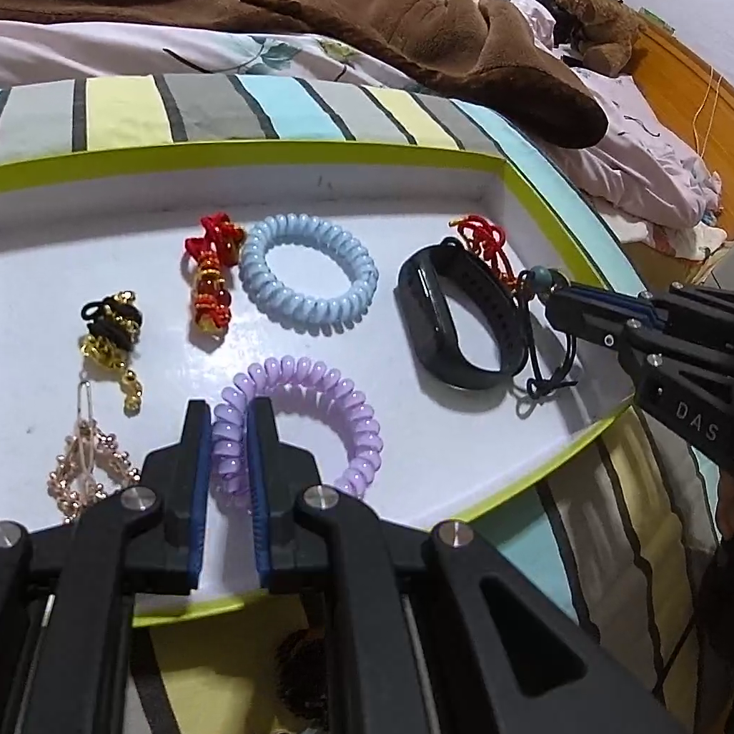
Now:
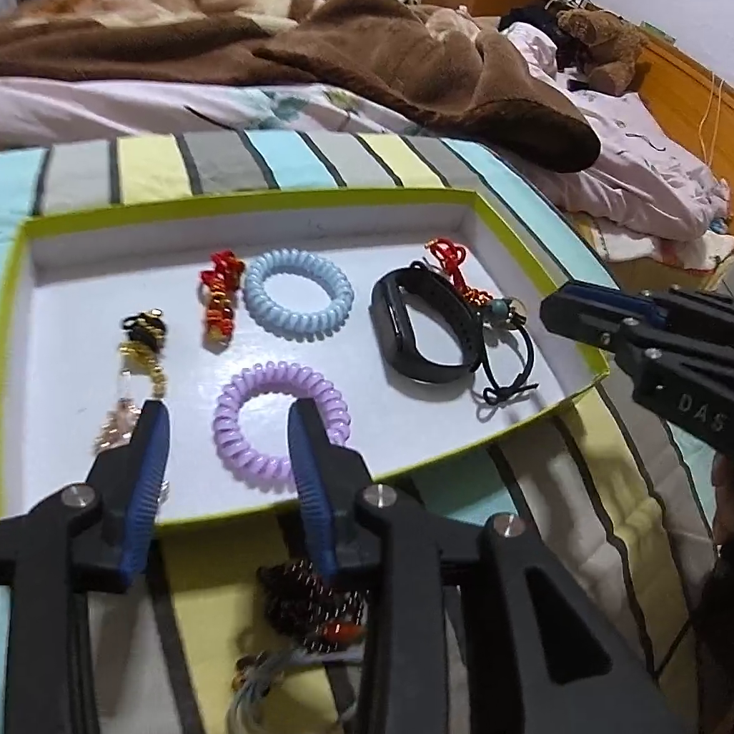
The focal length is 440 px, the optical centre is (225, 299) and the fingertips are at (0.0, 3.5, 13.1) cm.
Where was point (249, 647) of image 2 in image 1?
[255, 729]
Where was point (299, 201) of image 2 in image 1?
[303, 155]
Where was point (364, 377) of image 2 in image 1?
[394, 383]
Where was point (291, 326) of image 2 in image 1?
[305, 315]
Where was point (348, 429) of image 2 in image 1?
[380, 455]
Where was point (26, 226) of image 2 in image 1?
out of view
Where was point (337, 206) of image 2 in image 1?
[348, 164]
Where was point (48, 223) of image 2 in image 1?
out of view
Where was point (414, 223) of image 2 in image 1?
[436, 189]
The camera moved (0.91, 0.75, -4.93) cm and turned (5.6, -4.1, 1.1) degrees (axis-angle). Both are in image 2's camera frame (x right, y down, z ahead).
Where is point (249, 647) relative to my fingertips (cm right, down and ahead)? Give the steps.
In image 1: (255, 729)
Lens distortion: too large to triangulate
Depth ~ 11.4 cm
Right of the camera ~ 0.8 cm
Down from the camera ~ 11.7 cm
Offset = (right, down, depth) - fingertips = (0.8, 11.7, 11.4) - (0.0, 3.5, 13.1) = (0.8, 8.2, -1.7) cm
Between the fingers? no
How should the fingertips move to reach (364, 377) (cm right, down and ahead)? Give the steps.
In image 1: (394, 383)
Lens distortion: small
Corrected for the turn = (394, 383) rotated by (-5.6, 4.1, -1.1) degrees = (438, 428)
Shift in x = 438 - 364 = 74 px
Pixels from centre = 438 - 225 = 213 px
Depth = (focal length * move right - pixels from centre * move ahead) / shift = (440 * 0.91 - 213 * (-4.93)) / 74 = (400.4 - (-1050.09)) / 74 = 1450.49 / 74 = 19.6 cm
Right of the camera ~ 6.5 cm
Down from the camera ~ 3.7 cm
Offset = (right, down, depth) - fingertips = (6.5, 3.7, 19.6) - (0.0, 3.5, 13.1) = (6.5, 0.2, 6.5) cm
Between the fingers? no
